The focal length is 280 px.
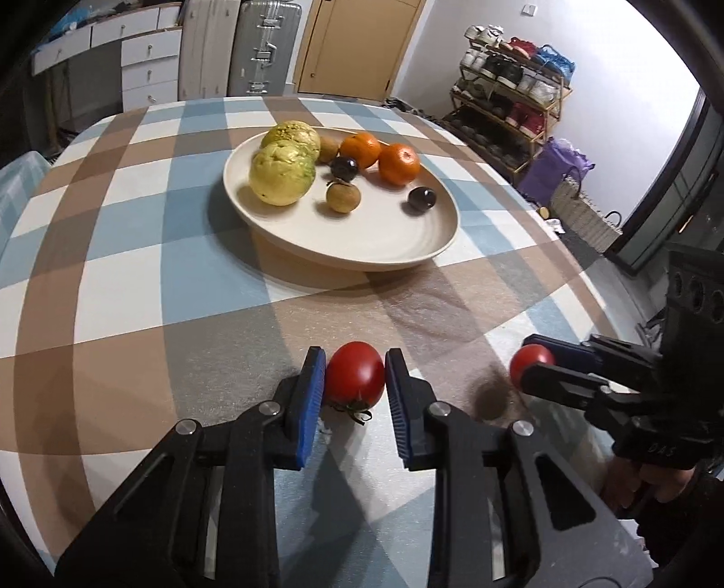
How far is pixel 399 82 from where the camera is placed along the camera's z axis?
2135 mm

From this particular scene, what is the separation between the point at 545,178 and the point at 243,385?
5.055 feet

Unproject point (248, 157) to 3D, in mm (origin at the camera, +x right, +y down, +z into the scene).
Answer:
(-92, -109, 213)

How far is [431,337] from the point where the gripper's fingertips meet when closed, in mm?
65

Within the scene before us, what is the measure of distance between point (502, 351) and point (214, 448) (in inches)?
7.46

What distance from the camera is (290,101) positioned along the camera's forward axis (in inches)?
15.34

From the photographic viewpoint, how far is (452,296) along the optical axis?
201 millimetres

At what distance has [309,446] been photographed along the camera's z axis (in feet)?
0.245

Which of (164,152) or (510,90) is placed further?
(510,90)

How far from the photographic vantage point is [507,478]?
0.175ft

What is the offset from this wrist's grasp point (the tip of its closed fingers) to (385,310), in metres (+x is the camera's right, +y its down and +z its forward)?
(0.020, -0.017, 0.044)

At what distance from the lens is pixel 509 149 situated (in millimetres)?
1353

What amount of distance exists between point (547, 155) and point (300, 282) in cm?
150.4

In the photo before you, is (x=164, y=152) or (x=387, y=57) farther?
(x=387, y=57)

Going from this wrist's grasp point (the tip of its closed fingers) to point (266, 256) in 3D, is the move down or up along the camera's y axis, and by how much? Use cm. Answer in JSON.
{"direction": "up", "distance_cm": 5.2}

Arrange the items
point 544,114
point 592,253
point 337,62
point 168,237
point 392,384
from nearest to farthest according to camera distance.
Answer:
1. point 392,384
2. point 168,237
3. point 592,253
4. point 544,114
5. point 337,62

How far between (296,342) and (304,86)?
241.6 cm

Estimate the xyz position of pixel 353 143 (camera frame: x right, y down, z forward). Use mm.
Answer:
(-1, -134, 244)

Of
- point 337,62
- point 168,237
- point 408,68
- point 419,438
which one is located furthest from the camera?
point 408,68

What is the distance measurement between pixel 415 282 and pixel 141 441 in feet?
0.649

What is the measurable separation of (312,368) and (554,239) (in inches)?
16.50

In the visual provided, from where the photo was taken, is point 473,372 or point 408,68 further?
point 408,68

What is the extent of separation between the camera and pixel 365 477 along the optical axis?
109 mm

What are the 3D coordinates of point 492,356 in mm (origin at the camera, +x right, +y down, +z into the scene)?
(97, 52, 175)

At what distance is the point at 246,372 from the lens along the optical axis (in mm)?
127

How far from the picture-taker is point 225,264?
0.163 m

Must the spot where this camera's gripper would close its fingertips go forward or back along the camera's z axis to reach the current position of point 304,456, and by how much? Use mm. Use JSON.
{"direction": "back", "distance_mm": 63}
